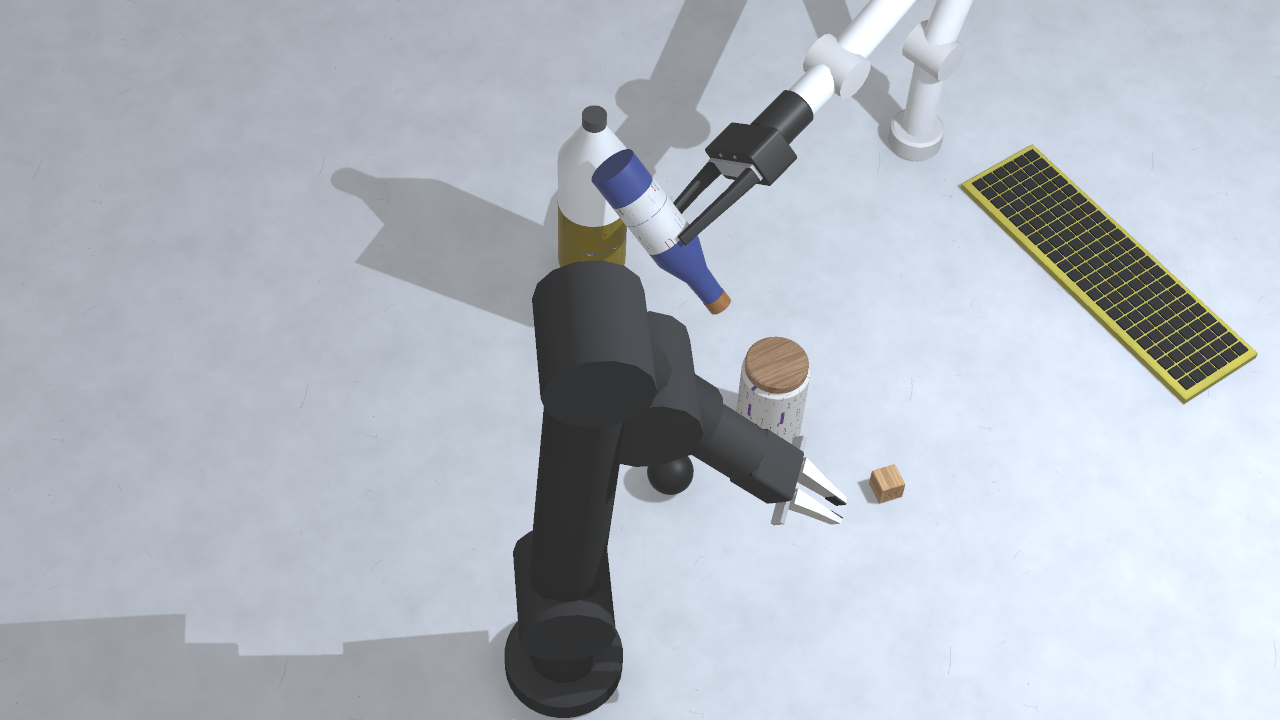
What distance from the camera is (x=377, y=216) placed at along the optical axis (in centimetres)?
266.3

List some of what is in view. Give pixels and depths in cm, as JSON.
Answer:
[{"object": "ball", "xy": [671, 476], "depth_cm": 237.8}, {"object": "keyboard", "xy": [1109, 273], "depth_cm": 262.3}]

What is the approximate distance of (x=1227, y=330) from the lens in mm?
2577

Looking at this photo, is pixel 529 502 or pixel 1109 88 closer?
pixel 529 502

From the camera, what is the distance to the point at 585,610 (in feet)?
6.813

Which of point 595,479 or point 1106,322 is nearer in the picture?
point 595,479

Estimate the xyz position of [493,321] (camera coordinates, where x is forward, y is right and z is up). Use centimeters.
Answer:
(256.6, -18.9, 5.0)

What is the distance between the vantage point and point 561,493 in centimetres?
191.5

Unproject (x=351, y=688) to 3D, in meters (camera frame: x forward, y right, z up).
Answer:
(2.255, -0.328, -0.373)

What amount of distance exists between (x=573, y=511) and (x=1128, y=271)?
1.026 meters

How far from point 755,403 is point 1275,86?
1.017m

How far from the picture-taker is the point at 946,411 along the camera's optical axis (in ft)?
8.220

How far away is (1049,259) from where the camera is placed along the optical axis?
263.8cm

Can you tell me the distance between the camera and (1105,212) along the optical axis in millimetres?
2689

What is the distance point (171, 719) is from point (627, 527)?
1.879 feet

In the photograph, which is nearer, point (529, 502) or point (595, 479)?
point (595, 479)

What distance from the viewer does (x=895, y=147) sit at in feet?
9.013

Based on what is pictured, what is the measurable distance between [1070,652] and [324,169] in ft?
3.861
